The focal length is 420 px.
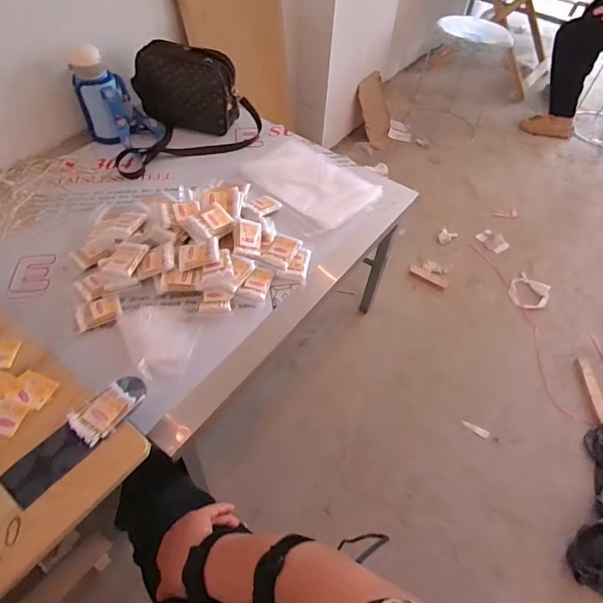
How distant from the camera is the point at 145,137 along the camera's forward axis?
1021 millimetres

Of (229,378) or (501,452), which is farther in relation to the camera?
(501,452)

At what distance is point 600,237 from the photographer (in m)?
1.684

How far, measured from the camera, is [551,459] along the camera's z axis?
1.095 metres

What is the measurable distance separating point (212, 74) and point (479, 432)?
1142 millimetres

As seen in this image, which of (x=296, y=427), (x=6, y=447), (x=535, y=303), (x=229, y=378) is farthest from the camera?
(x=535, y=303)

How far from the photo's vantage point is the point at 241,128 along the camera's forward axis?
1.089 metres

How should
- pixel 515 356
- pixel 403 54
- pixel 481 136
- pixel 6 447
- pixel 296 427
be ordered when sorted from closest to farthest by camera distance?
pixel 6 447 < pixel 296 427 < pixel 515 356 < pixel 481 136 < pixel 403 54

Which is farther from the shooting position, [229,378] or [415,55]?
[415,55]

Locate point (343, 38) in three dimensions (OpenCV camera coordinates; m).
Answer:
(0.150, -0.944, 1.495)

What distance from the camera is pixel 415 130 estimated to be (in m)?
1.988

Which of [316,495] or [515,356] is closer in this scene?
[316,495]

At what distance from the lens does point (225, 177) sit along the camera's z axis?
96.0 cm

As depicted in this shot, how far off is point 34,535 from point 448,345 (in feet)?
3.664

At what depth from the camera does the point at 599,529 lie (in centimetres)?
95.6

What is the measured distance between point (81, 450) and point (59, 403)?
0.081 meters

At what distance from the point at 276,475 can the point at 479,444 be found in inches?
21.81

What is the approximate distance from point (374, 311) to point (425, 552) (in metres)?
0.666

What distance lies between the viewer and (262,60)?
1353 mm

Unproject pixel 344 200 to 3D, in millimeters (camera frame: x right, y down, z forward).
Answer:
(93, -219, 909)

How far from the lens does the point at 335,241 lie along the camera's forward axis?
0.856 m

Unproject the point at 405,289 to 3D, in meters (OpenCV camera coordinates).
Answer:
(0.350, -0.040, 1.399)

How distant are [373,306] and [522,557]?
29.40 inches
